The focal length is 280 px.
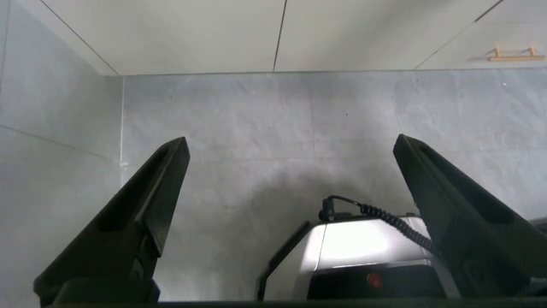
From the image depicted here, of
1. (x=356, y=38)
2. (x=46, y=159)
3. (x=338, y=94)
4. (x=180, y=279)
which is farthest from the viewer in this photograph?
(x=338, y=94)

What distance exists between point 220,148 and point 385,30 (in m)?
0.504

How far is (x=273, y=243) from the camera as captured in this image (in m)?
0.773

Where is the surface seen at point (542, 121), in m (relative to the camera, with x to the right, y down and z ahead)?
(0.942, -0.113, 0.958)

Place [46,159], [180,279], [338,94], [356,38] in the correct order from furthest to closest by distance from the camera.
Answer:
[338,94], [180,279], [356,38], [46,159]

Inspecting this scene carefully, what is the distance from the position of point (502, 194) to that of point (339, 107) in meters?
0.601

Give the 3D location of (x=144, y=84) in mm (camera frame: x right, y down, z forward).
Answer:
(-362, -200, 798)

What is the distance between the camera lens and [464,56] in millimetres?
737

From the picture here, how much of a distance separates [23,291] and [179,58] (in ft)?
1.697

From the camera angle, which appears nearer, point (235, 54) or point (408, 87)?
point (235, 54)

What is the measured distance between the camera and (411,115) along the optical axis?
88.1 cm

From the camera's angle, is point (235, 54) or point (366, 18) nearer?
point (366, 18)

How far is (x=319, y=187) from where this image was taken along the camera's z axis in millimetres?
805

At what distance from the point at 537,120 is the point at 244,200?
40.97 inches

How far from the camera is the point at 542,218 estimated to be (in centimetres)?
86.8

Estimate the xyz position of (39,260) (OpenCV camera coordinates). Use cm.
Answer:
(-39.8, 18.3, 47.5)

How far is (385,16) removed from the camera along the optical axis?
0.558 metres

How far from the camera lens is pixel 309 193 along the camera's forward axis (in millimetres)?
801

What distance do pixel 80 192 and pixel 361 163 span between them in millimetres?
714

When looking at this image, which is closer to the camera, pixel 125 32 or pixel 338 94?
pixel 125 32

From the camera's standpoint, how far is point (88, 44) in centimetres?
56.2

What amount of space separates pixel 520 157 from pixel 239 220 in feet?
3.099

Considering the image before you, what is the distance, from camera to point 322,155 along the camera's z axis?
82.1 centimetres
